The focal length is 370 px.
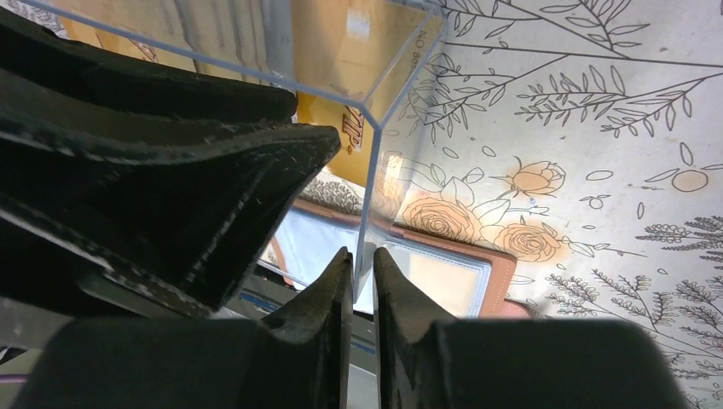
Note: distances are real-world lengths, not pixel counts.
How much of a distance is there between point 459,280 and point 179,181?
150 millimetres

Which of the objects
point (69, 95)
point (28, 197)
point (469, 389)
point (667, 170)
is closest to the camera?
point (469, 389)

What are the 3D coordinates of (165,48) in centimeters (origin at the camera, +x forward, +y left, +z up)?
(16.5, 9.0, 7.2)

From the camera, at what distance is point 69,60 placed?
0.308ft

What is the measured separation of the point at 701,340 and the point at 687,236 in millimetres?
71

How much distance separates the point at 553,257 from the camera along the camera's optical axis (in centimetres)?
17.1

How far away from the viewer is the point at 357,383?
1.472 feet

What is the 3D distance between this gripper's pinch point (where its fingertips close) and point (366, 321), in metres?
0.177

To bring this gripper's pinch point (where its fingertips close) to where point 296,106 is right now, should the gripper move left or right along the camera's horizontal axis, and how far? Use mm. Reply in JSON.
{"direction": "left", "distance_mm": 28}

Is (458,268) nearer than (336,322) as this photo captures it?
No

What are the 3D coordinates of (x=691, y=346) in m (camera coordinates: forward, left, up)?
(0.175, -0.156, -0.066)

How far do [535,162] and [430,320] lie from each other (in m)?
0.092

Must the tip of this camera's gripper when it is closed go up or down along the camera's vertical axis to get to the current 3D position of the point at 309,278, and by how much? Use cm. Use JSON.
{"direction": "down", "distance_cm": 3.3}

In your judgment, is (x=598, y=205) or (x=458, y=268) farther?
(x=458, y=268)

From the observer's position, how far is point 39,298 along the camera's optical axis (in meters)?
0.079

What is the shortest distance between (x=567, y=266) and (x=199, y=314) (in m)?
0.157

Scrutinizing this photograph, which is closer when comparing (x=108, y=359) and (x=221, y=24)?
(x=108, y=359)

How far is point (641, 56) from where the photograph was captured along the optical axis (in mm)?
102

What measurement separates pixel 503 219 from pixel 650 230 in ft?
0.178

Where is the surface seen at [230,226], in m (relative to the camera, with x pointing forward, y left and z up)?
(0.122, 0.044, -0.006)

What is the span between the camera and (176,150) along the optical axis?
0.083m

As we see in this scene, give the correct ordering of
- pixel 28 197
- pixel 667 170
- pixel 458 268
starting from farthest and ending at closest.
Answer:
1. pixel 458 268
2. pixel 667 170
3. pixel 28 197

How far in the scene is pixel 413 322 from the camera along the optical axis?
0.075 m

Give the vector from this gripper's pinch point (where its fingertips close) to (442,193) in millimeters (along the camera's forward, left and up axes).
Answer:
(21, -37, 25)

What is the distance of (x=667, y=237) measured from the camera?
139 millimetres

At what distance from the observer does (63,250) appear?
79 mm

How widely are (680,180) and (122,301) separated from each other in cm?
17.3
